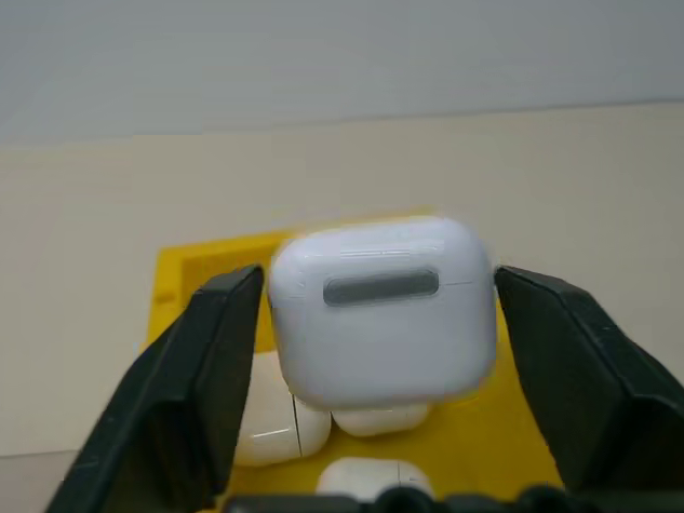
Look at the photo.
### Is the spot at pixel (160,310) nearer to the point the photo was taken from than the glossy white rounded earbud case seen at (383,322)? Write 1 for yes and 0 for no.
0

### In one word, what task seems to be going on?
picking

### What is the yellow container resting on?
a pale, flat surface

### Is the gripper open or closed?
partly open, gripping something

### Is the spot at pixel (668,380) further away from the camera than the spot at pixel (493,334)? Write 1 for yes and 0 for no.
0

